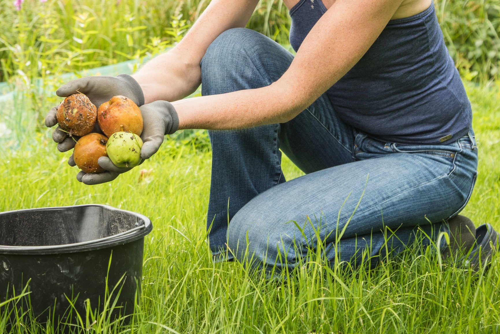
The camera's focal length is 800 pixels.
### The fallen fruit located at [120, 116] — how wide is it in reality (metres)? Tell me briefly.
The fallen fruit located at [120, 116]: about 0.07m.

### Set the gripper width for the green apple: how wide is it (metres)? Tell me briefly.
Maybe 0.06m.

